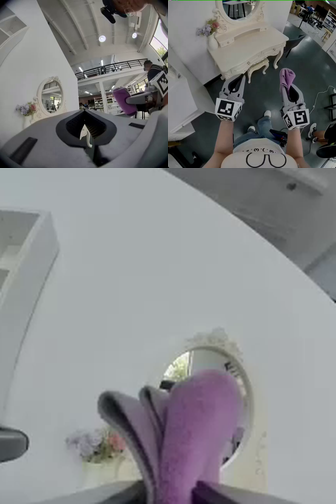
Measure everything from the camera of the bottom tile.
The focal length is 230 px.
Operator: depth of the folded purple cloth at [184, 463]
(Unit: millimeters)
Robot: 89 mm
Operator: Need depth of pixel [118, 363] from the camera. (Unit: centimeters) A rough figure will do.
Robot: 101 cm
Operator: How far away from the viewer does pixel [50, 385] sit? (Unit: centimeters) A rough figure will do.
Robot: 92 cm
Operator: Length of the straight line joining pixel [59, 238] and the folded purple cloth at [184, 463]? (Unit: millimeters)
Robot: 1368 mm
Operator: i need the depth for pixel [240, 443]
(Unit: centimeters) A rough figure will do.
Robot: 100 cm
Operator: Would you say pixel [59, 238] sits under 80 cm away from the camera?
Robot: No
